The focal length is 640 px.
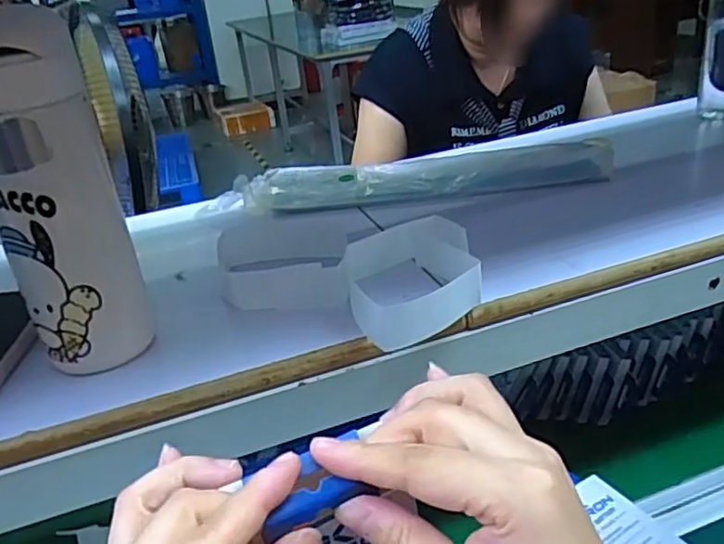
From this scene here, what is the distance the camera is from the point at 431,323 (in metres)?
0.371

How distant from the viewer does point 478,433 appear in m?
0.241

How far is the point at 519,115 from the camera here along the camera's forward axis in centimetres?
110.6

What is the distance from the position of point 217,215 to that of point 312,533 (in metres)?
0.366

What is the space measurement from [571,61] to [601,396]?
700mm

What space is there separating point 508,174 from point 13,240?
400 mm

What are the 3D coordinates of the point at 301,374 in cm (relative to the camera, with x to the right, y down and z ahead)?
(-3.5, 5.9, 36.9)

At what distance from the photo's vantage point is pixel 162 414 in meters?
0.347

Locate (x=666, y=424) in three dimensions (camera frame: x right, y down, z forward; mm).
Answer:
(334, 167, 701)

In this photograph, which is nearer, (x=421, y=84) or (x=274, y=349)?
(x=274, y=349)

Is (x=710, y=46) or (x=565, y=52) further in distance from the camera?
(x=565, y=52)

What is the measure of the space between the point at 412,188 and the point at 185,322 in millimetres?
240

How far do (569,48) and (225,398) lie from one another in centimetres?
95.3

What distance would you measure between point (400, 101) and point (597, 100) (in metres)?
0.364

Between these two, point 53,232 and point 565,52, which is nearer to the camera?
point 53,232

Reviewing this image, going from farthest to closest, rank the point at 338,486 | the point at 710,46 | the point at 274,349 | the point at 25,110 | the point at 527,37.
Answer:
the point at 527,37 → the point at 710,46 → the point at 274,349 → the point at 25,110 → the point at 338,486

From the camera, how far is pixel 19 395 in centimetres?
36.3

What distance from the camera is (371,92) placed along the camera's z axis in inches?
42.56

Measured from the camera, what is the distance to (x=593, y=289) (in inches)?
16.54

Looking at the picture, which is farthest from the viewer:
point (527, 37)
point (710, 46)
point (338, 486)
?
point (527, 37)

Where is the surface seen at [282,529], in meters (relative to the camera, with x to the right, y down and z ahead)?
(-0.030, 0.097, 0.240)

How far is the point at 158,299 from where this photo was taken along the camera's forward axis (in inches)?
17.65

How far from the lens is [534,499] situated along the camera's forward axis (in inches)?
8.35
